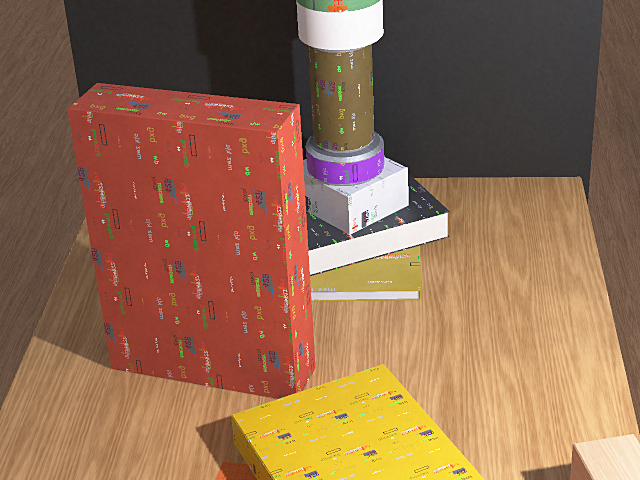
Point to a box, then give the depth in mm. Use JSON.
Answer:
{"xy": [198, 235], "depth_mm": 1112}

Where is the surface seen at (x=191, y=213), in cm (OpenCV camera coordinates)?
(-11.4, -2.3, 110.1)

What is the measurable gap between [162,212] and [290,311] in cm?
14.5

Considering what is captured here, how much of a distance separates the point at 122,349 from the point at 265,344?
0.514 feet

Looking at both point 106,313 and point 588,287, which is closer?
point 106,313

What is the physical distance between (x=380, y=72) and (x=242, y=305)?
0.442m

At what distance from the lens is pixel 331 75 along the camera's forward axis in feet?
4.182

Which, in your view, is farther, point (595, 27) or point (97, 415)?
point (595, 27)

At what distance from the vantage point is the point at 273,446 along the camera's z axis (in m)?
1.076

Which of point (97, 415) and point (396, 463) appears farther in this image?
point (97, 415)

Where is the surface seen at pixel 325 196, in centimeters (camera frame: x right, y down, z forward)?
(0.6, -4.7, 134.9)

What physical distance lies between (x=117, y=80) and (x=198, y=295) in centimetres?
44.4

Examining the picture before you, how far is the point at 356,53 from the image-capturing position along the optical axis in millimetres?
1265

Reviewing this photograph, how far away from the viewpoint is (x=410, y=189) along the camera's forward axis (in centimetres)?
142.1

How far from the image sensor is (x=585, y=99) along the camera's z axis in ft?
4.815

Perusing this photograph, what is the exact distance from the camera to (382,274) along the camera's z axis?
133.5 cm

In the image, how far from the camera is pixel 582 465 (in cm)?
100.5

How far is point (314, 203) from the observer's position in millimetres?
1370
